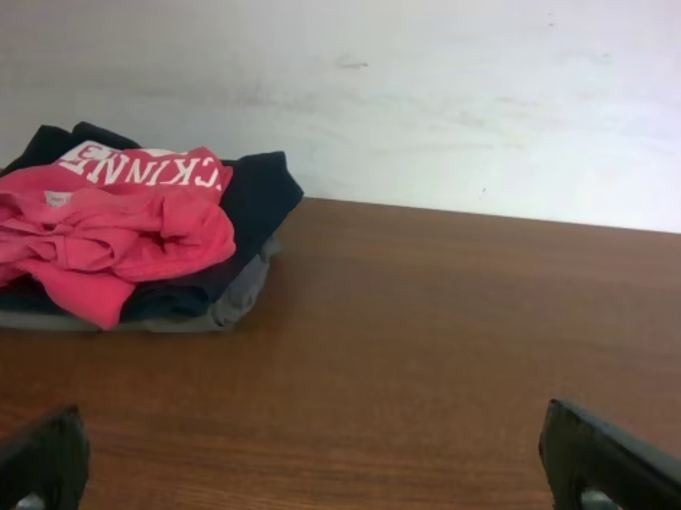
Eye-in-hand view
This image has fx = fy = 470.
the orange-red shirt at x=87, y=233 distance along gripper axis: 23 centimeters
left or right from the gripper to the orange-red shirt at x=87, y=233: left
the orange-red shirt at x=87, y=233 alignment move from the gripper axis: 16 centimeters to the left and 5 centimeters down
